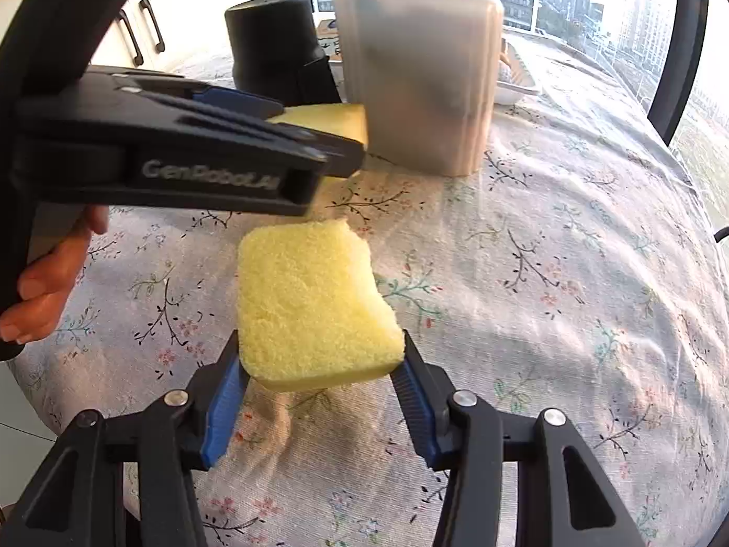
I want to know how far the floral cloth located at (560, 276) is from the camera. Answer in centimetres. Digits only.
15.0
the yellow sponge located at (316, 323), width
Answer in centimetres. Digits only.
5.2
Let me check the distance from the floral cloth located at (560, 276) to the yellow sponge located at (316, 323). Answer in centimetres. Digits only.
14.9
